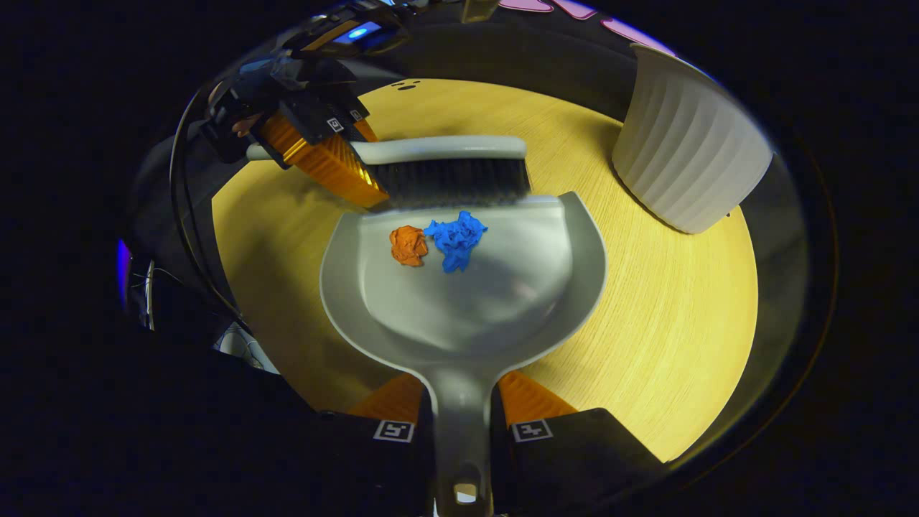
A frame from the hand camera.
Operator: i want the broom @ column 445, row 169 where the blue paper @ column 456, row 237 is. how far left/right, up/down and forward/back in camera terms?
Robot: 8 millimetres right, 57 millimetres down, 11 millimetres forward
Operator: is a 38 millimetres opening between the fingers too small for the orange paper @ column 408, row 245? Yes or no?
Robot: No
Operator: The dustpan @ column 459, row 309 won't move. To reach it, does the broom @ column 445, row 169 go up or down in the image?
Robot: Down
